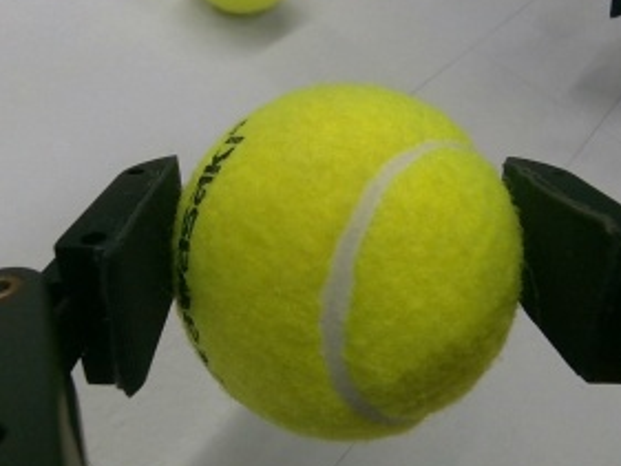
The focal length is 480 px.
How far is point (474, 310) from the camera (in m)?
0.067
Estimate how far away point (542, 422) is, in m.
0.182
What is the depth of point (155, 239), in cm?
8.8
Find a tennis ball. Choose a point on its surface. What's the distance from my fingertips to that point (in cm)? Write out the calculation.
Where the fingertips would meet: at (330, 211), depth ≈ 10.8 cm
Tennis ball: at (345, 237), depth ≈ 6.0 cm
Forward = object depth - fingertip depth = 6.0 - 10.8 = -4.8 cm
Right of the fingertips ≈ 0.0 cm
Down from the fingertips ≈ 0.5 cm
Total distance = √(forward² + right² + down²) = √((-4.8)² + 0.0² + 0.5²) = 4.8 cm
